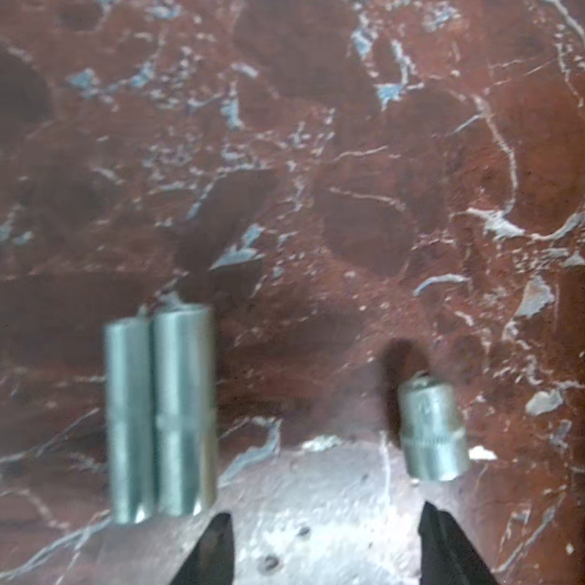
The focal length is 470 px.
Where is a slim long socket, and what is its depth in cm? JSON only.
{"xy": [181, 328], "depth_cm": 11.2}
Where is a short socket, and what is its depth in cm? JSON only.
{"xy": [435, 444], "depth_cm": 13.1}
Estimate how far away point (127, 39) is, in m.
0.120
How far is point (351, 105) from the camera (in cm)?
13.3
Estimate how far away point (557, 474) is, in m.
0.151
